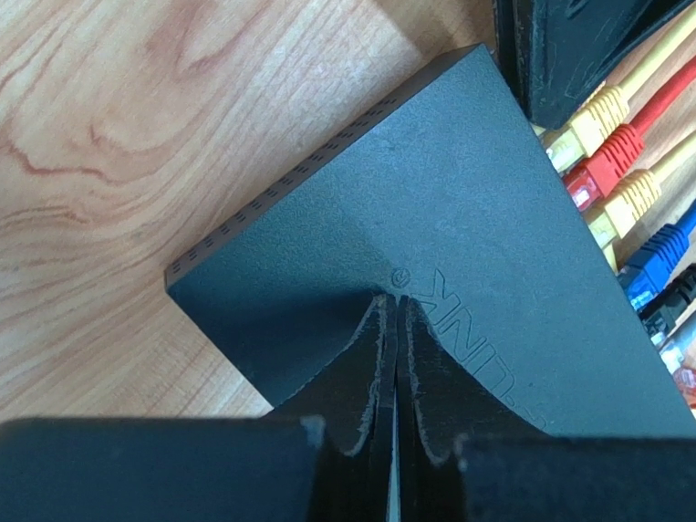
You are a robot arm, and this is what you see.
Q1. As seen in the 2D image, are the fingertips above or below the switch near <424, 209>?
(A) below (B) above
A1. (A)

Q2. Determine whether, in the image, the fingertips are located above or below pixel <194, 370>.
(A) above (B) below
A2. (A)

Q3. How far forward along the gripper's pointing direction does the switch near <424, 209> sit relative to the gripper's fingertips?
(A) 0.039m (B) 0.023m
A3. (B)

